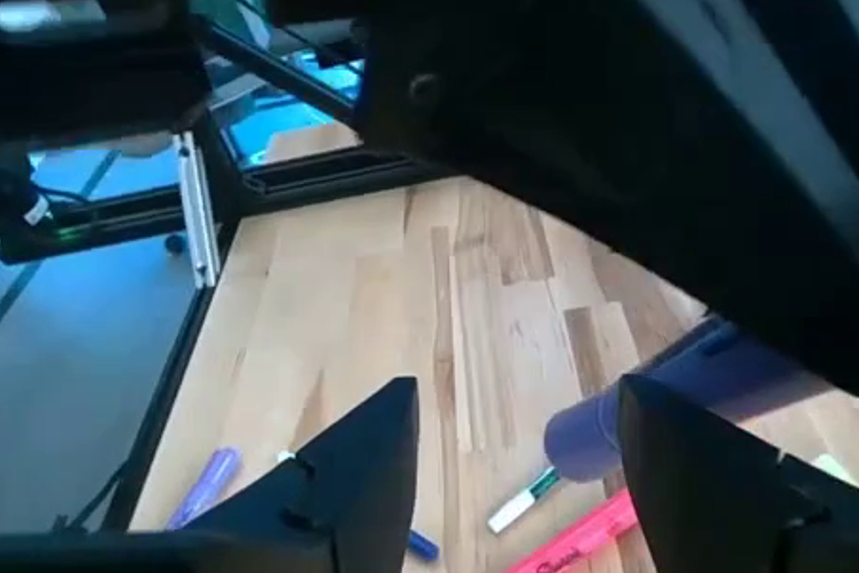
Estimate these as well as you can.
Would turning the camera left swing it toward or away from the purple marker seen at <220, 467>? toward
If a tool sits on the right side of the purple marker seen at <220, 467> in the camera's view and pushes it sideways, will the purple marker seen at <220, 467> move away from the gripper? yes
